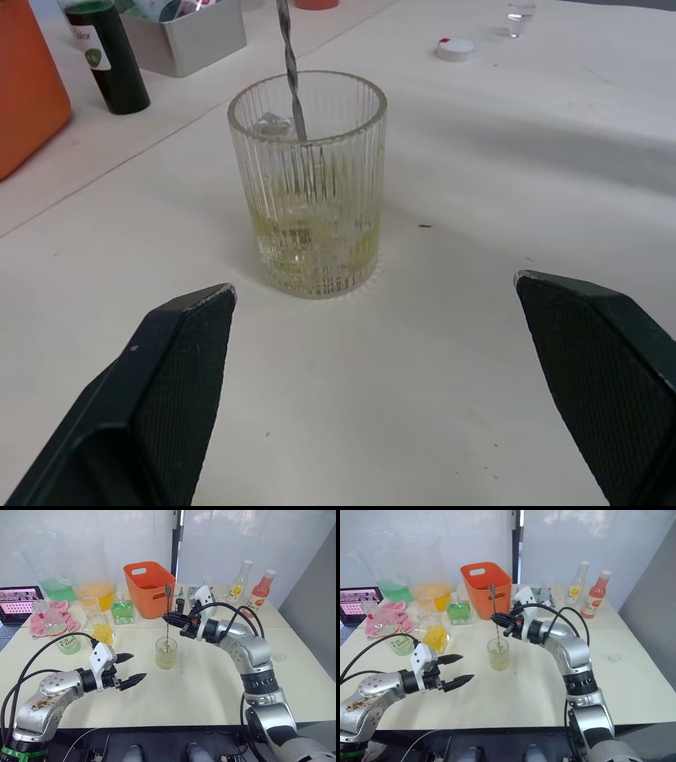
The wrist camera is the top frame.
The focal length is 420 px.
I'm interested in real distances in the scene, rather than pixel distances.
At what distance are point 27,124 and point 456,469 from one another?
376mm

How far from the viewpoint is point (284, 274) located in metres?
0.211

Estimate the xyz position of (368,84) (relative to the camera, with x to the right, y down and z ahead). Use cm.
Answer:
(1.4, -7.8, 19.0)

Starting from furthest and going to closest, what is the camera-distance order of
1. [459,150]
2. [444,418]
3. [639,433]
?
1. [459,150]
2. [444,418]
3. [639,433]

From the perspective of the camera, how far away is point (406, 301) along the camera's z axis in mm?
223

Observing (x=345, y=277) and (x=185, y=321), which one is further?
(x=345, y=277)

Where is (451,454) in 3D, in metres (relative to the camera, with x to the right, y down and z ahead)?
(0.046, 0.082, 0.167)

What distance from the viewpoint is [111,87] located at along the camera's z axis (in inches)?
13.90

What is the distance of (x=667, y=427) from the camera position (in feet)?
0.187

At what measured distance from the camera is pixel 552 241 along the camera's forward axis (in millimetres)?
249

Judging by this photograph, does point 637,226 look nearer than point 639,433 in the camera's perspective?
No

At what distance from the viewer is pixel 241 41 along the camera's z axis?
47.4cm

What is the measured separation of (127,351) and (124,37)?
0.366 meters

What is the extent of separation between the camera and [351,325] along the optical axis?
21.4 cm

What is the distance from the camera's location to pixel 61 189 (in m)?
0.305

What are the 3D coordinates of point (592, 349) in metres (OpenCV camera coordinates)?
(0.045, 0.017, 0.072)

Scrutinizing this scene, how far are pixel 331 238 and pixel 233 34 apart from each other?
1.228 feet

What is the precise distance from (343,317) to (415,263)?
0.184 feet

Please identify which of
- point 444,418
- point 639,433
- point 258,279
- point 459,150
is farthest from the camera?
point 459,150

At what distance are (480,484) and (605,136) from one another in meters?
0.295

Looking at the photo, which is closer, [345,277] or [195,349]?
[195,349]

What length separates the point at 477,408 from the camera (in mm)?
180

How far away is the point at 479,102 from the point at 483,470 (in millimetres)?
310
